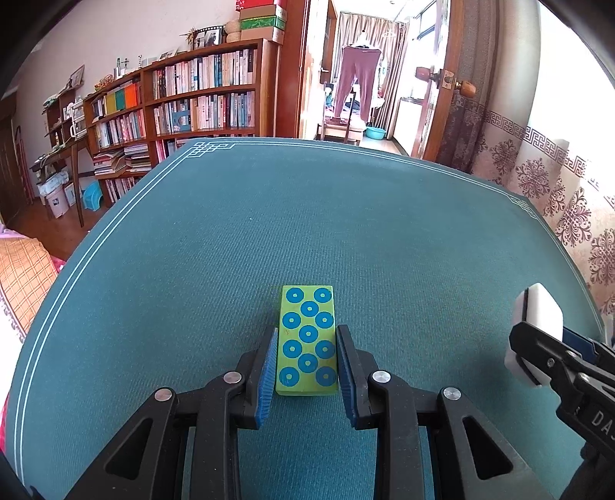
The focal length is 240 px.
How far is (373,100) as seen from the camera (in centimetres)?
205.7

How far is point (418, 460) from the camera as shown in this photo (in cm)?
4.1

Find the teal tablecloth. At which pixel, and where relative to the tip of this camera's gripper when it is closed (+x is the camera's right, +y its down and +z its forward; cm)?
(268,230), offset (-3.6, -7.0, 7.5)

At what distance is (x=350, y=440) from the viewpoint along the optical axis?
3.93 inches

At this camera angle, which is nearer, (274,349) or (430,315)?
(274,349)

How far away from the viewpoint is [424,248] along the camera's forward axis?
0.677 ft

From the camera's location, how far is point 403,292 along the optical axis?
0.170 m

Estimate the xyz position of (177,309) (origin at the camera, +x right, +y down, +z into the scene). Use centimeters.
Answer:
(-9.2, 2.7, 14.5)

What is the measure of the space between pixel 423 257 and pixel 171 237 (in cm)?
23.2

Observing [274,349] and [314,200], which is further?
[314,200]

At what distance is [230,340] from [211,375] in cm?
2.5

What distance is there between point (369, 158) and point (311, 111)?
258.0 cm

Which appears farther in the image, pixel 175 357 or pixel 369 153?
pixel 369 153

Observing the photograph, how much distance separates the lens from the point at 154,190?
0.818 ft

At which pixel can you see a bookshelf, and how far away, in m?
(184,112), 1.030 m

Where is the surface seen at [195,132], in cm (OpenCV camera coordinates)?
(-66.7, -81.2, 110.2)

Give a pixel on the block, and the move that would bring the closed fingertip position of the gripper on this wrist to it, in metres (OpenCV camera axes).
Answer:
(308,340), offset (0.000, 0.000, -0.016)

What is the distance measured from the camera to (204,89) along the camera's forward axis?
3.044ft

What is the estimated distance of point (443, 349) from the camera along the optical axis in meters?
0.138

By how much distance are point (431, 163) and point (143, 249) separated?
1.550 feet
